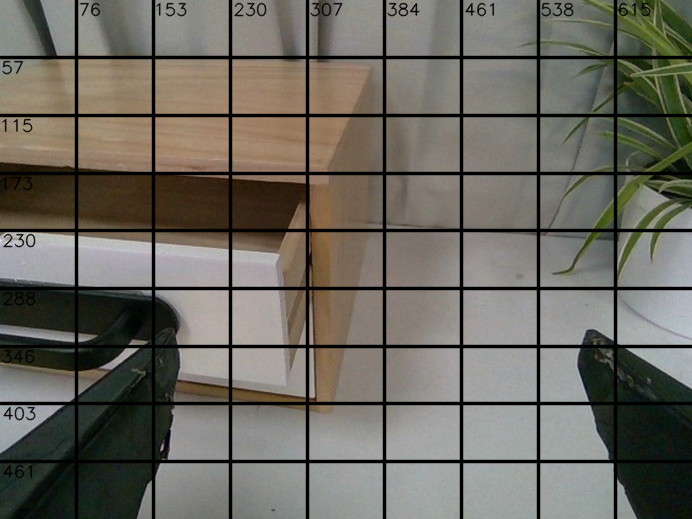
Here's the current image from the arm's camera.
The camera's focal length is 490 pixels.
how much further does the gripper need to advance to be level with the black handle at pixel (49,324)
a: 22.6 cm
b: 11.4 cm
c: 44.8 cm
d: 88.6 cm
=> b
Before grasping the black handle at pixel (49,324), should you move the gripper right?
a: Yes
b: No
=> b
